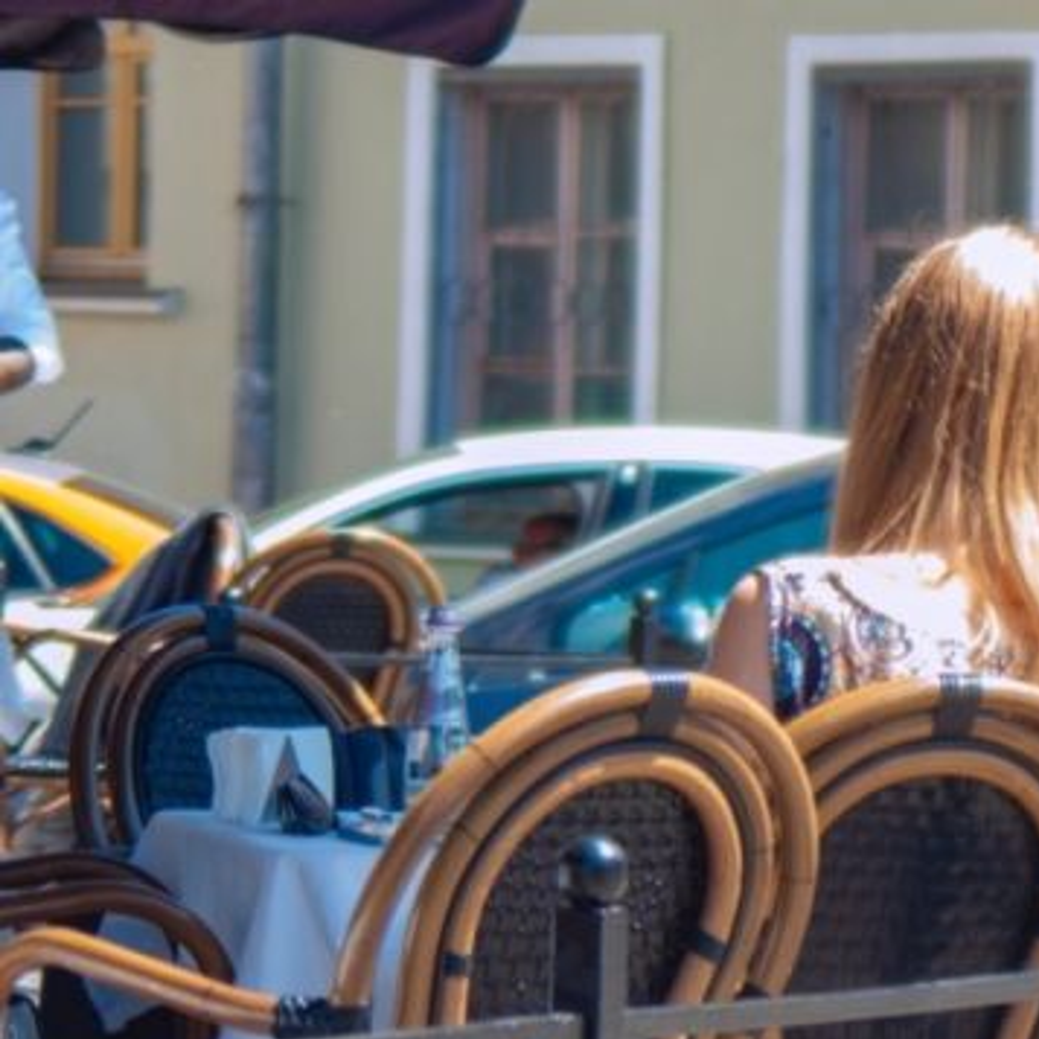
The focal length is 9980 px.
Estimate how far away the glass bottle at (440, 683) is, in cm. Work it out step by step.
Opposite edges: (444, 606), (439, 771)
Real size ≈ 21.1 cm
Size in the image = √((444 − 439)² + (771 − 606)²) = 165 px
Distance = focal length × real size / size in the image = 9980 × 21.1 / 165 = 1276.2 cm
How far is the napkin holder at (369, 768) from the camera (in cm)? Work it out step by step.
Opposite edges: (369, 725), (369, 808)
Real size ≈ 10.0 cm
Size in the image = 808 − 725 = 83 px
Distance = focal length × real size / size in the image = 9980 × 10.0 / 83 = 1202.4 cm
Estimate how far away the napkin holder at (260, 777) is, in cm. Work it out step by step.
Opposite edges: (211, 777), (335, 777)
Real size ≈ 14.2 cm
Size in the image = 335 − 211 = 124 px
Distance = focal length × real size / size in the image = 9980 × 14.2 / 124 = 1142.9 cm
